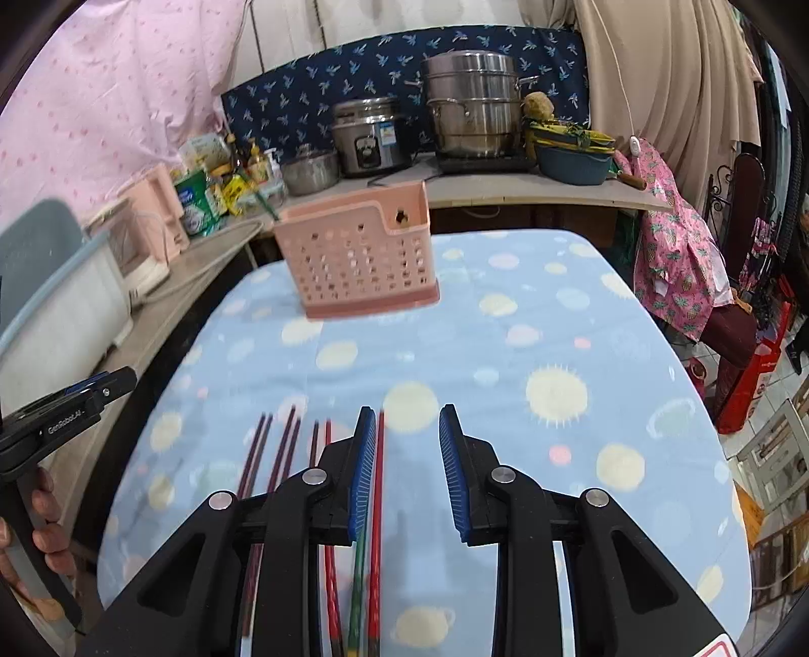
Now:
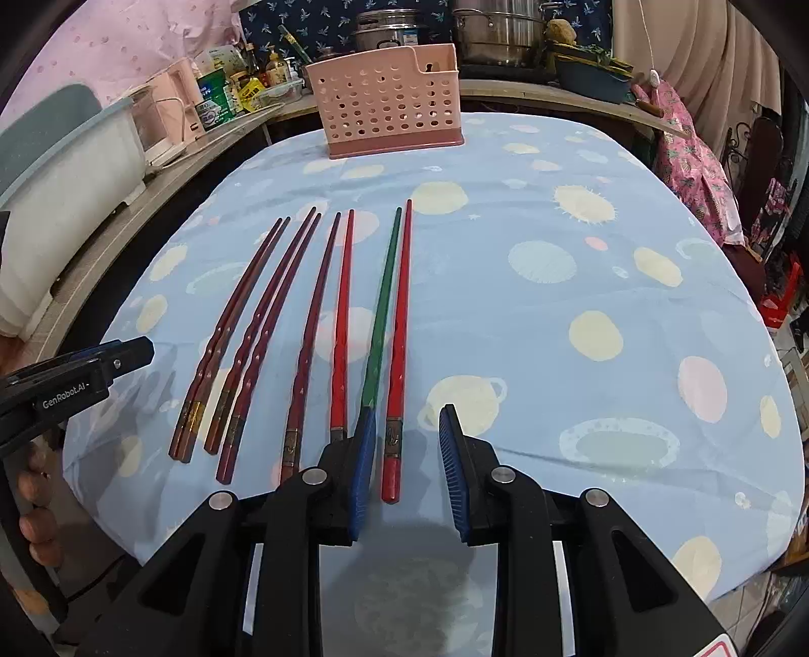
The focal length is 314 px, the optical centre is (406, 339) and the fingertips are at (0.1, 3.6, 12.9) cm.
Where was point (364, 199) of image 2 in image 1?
[340, 405]
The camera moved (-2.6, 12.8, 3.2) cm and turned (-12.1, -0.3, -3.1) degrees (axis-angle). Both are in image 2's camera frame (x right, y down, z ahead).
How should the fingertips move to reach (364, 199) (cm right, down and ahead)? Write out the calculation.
In image 1: (340, 405)
Lens distortion: too large to triangulate
Depth ≈ 27.6 cm
Right of the camera ≈ -4.0 cm
Down from the camera ≈ -13.3 cm
Offset = (right, down, depth) - fingertips = (-4.0, -13.3, 27.6) - (0.1, 3.6, 12.9) = (-4.1, -16.9, 14.7) cm
Between the fingers? no
